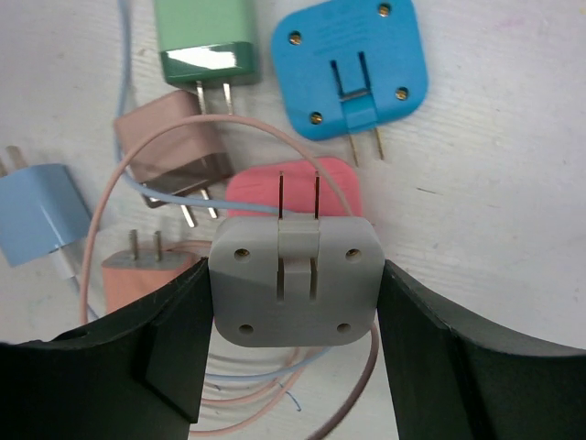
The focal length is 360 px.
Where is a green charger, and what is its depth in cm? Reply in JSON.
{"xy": [206, 36], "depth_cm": 15.0}
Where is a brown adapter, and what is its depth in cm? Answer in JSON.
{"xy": [186, 159], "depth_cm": 16.7}
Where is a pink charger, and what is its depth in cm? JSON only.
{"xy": [255, 185], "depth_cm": 16.8}
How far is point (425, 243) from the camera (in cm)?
18.8
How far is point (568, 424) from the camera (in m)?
0.05
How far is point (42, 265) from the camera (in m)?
0.21
